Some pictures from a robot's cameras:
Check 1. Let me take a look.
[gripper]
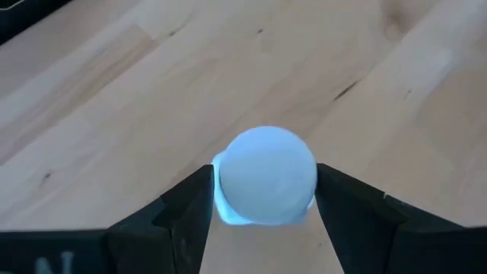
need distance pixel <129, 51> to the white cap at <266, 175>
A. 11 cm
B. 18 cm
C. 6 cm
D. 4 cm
B
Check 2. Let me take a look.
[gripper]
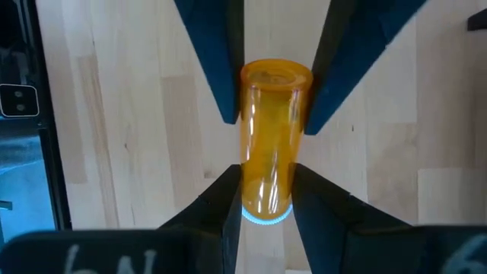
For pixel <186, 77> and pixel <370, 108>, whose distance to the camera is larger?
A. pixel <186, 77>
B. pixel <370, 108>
A
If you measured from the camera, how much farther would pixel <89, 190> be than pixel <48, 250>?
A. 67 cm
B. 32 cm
B
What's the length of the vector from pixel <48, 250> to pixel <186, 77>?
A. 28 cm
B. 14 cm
A
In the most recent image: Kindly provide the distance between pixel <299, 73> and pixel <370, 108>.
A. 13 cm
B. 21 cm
B
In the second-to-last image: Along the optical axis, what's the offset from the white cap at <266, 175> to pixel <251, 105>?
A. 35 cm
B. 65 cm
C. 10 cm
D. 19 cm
C
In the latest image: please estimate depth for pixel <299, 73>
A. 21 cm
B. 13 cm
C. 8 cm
C
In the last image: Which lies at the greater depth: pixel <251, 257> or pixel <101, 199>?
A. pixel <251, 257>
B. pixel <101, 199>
B
